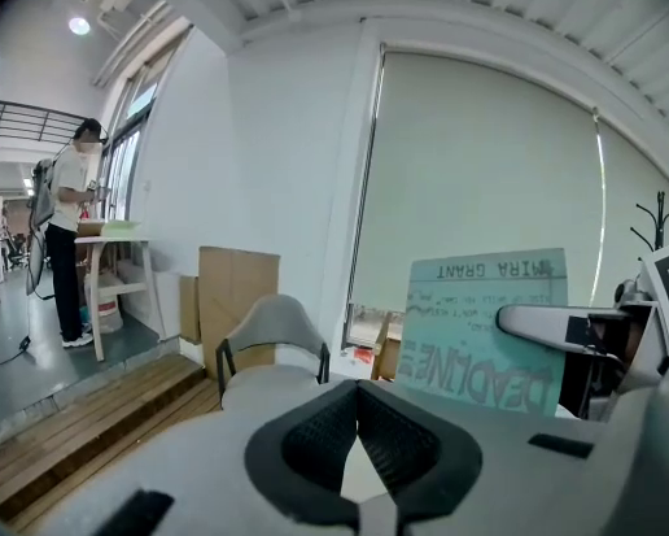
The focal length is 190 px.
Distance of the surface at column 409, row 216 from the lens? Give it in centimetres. 104.5
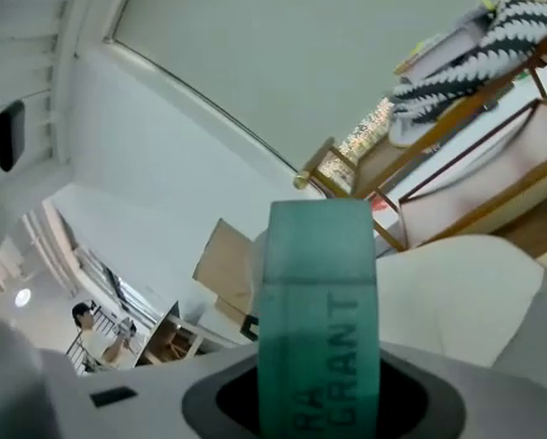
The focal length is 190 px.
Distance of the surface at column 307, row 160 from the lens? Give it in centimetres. 89.9
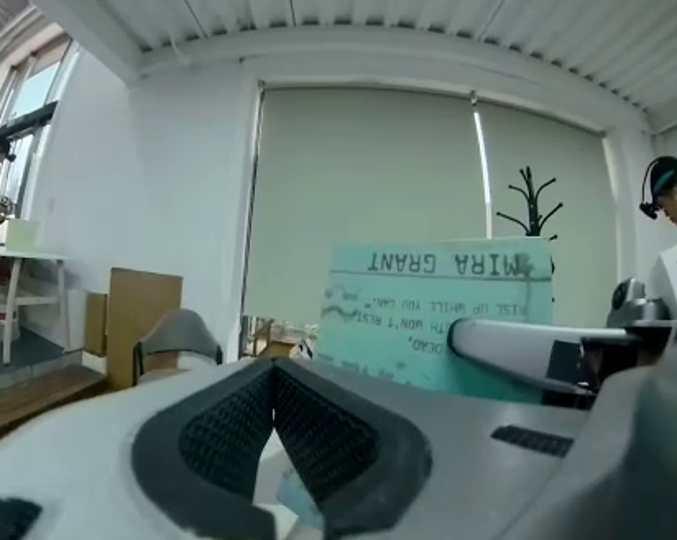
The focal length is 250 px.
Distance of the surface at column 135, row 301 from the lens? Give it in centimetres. 133.6
